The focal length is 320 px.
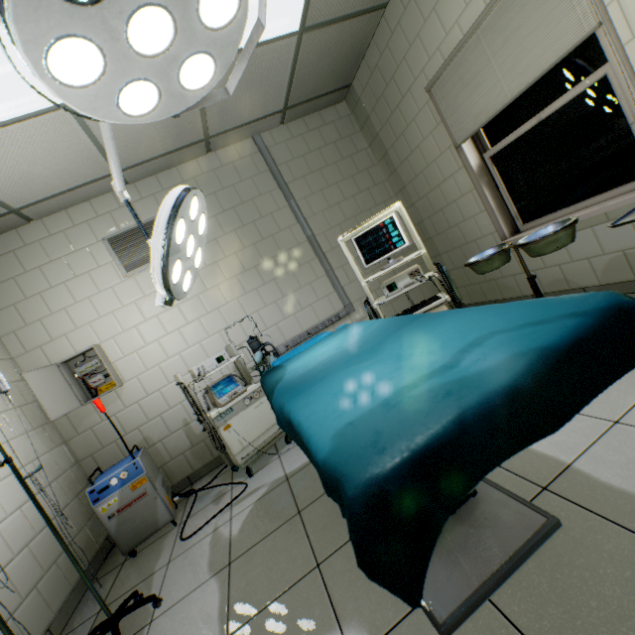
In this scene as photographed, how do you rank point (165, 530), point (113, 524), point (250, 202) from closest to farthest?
point (113, 524), point (165, 530), point (250, 202)

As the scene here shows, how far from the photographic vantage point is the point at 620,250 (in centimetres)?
243

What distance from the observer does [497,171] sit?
3094 millimetres

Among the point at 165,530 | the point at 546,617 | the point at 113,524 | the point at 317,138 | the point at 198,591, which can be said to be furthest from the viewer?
the point at 317,138

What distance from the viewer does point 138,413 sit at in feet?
11.4

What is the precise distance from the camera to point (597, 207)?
2.38 metres

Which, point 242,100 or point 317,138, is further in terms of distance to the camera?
point 317,138

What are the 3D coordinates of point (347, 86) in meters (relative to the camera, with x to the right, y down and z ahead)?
(0.39, -2.94, 4.04)

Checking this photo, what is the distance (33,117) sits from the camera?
230cm

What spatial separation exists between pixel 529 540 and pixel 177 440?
3.41 metres

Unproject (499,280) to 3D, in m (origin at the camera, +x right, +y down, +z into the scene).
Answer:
(2.05, -0.42, 3.57)

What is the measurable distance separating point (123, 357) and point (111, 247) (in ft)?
4.01

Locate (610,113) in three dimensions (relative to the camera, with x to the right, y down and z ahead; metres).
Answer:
(2.03, -1.41, 2.19)

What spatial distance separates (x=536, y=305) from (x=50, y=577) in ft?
11.6

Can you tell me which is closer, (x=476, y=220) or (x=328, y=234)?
(x=476, y=220)

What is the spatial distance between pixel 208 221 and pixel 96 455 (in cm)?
284

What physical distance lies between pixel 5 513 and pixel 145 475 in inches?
35.0

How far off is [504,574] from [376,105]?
4.44 m

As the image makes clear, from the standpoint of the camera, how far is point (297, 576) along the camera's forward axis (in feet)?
5.23

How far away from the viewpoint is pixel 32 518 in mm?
2465

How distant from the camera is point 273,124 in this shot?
13.0 ft

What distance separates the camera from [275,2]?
2.43m

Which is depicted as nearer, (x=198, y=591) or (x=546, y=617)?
(x=546, y=617)
